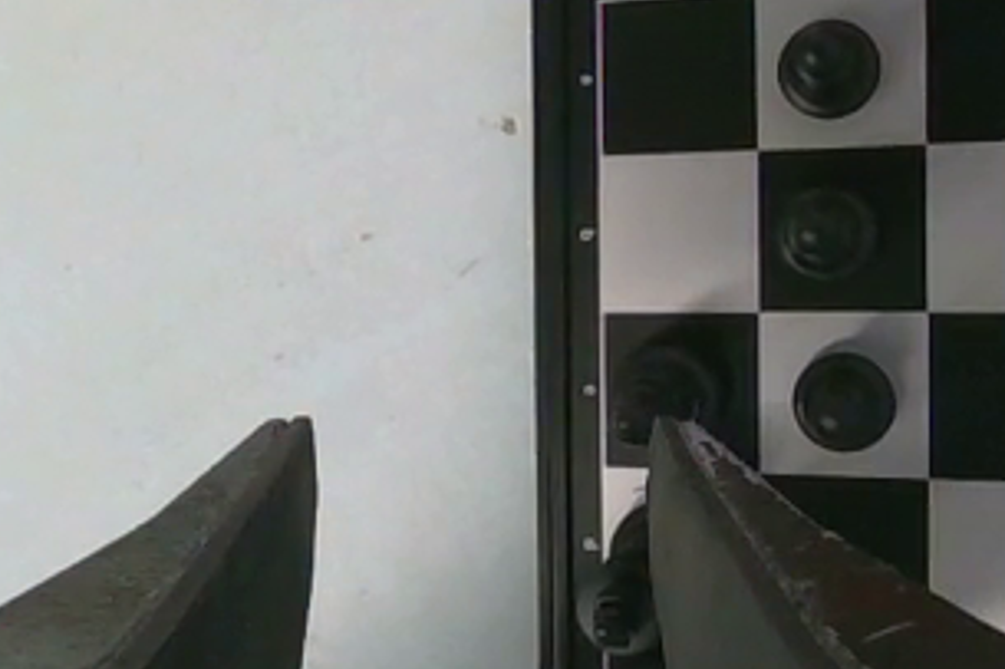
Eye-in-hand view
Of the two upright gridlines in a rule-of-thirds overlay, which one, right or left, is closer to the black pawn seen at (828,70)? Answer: right
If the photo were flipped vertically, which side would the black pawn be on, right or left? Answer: right
